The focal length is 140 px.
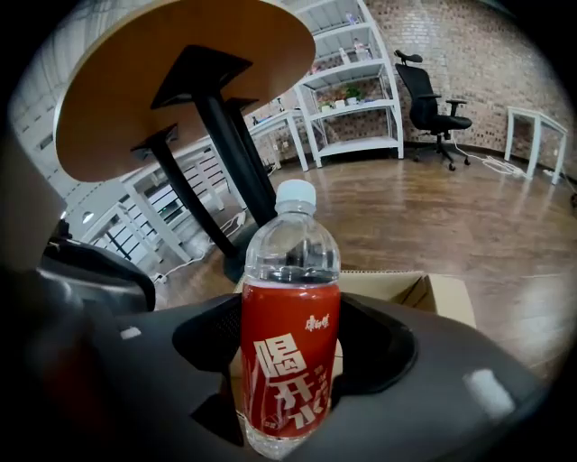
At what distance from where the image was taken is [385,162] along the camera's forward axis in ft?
3.804

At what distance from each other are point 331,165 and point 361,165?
39.1 cm

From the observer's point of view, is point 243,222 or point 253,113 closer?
point 243,222

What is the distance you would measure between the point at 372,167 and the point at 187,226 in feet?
7.941

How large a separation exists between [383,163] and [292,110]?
1191 mm

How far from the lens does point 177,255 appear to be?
1077mm

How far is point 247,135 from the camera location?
0.510 metres

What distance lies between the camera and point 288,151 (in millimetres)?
2260

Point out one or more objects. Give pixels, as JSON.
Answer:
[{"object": "desk", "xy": [154, 71]}]

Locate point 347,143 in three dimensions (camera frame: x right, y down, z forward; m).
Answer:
(0.732, -1.091, 1.532)

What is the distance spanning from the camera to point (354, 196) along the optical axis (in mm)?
855

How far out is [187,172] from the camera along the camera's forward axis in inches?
83.51

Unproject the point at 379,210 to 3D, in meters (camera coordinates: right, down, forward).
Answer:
(0.484, -0.093, 0.670)

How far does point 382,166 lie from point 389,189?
1.631ft

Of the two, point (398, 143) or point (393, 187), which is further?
point (398, 143)

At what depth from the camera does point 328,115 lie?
3.866 feet

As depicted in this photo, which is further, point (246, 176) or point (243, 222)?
point (243, 222)

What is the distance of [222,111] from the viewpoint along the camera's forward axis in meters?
0.269
